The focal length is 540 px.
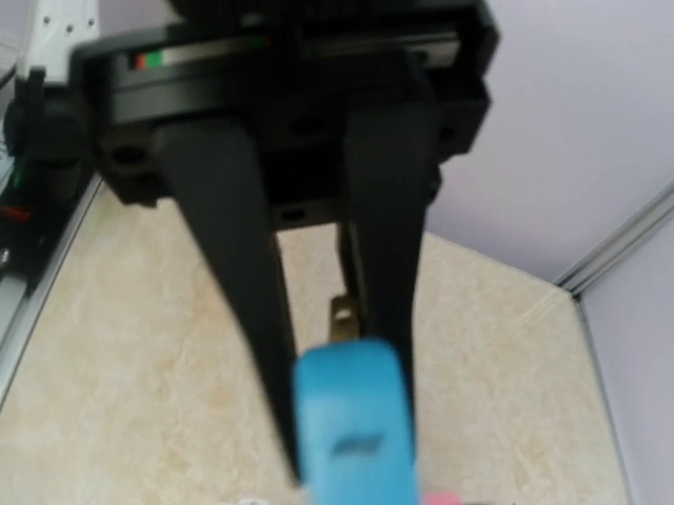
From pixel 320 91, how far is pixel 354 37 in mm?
18

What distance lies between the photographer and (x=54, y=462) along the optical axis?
354 millimetres

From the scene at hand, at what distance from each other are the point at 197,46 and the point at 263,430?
15.65 inches

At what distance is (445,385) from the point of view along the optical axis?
1.915 feet

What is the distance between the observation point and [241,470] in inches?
16.53

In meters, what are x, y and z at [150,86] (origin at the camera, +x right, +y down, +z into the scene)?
(-0.037, -0.034, 0.104)

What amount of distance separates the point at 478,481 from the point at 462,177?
1.326 ft

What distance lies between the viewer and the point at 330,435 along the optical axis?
7.6 centimetres

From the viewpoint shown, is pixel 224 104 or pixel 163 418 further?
pixel 163 418

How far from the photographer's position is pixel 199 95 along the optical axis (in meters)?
0.103

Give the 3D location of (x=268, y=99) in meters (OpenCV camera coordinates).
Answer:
(-0.013, -0.030, 0.103)

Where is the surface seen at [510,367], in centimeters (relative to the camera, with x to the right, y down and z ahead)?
(22.5, 14.5, 65.2)

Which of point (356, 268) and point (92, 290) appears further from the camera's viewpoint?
point (92, 290)

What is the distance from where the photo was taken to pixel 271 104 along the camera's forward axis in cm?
10.5

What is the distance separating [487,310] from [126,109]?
65.9 cm

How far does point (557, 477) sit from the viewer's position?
0.574 meters

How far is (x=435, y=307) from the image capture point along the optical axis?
0.657 meters

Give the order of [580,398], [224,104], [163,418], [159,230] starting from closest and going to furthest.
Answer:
[224,104]
[163,418]
[159,230]
[580,398]

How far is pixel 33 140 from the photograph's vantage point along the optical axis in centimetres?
38.2

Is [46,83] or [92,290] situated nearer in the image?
[46,83]

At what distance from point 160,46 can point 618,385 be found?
31.50 inches

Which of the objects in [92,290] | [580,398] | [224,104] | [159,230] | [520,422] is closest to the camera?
[224,104]

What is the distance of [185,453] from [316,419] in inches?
14.75
